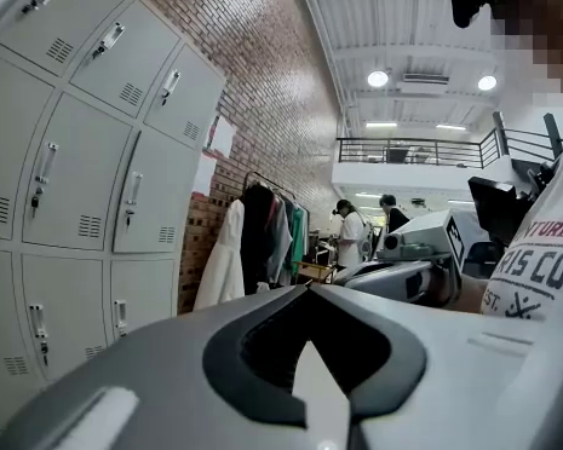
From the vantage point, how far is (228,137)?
59.38 inches

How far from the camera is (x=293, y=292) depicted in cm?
10.4

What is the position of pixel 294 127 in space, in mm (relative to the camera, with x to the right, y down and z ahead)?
(186, -1528, 2609)

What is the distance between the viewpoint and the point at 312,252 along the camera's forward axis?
8.537ft

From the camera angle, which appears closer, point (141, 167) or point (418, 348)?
point (418, 348)

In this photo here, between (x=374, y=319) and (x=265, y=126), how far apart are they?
2.256 metres

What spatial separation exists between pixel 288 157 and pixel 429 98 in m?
4.844

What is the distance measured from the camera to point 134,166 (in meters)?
0.533

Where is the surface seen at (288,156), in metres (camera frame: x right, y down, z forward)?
(0.096, -1.023, 2.607)

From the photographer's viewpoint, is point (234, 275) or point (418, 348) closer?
point (418, 348)

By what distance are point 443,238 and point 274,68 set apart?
261.8cm

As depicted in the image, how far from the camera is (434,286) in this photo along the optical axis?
0.522 feet

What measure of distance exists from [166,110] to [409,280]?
0.870 m

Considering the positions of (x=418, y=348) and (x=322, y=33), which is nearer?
(x=418, y=348)

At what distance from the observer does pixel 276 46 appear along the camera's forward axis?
1.751 meters

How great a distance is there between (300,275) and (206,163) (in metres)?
1.579

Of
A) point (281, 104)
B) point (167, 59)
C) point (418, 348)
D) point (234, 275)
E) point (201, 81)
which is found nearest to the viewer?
point (418, 348)

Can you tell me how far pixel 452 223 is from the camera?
166 millimetres

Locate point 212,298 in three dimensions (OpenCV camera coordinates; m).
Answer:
(-0.469, 0.499, 1.200)

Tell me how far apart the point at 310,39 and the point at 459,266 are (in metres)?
4.457

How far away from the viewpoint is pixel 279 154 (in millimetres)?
2346

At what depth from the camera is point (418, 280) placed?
0.479 feet

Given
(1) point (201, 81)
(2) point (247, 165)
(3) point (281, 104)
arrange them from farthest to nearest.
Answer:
(3) point (281, 104), (2) point (247, 165), (1) point (201, 81)
